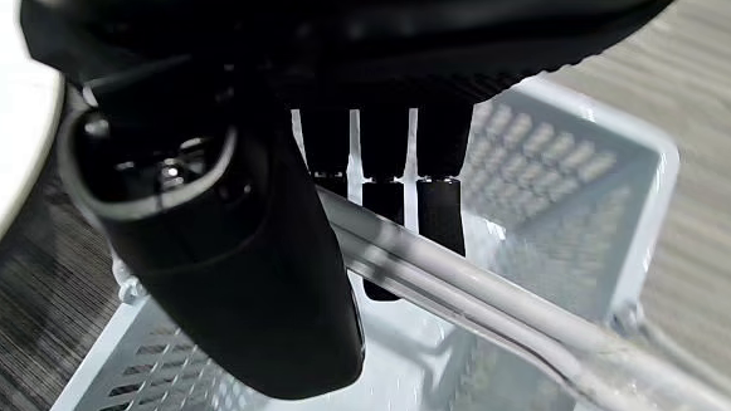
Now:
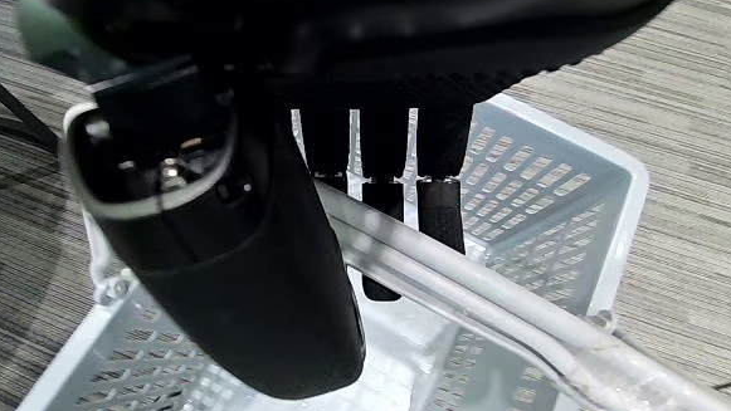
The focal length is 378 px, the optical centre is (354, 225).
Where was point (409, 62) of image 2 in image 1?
on the gripper
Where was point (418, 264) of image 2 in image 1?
moved
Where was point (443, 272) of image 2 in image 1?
moved
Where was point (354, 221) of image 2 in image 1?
moved
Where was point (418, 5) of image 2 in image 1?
on the gripper
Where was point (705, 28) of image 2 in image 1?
out of view
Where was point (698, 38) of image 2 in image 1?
out of view
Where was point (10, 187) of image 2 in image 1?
hidden
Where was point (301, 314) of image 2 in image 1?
on the gripper
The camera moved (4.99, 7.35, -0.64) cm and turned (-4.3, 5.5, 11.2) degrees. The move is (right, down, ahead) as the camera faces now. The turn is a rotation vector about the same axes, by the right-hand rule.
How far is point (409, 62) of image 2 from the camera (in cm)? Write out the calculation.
In image 1: it moves with the camera, so can't triangulate
Estimated depth ≈ 6.2 cm
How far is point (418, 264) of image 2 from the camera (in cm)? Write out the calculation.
In image 1: it moved, so can't triangulate
Estimated depth ≈ 10.0 cm
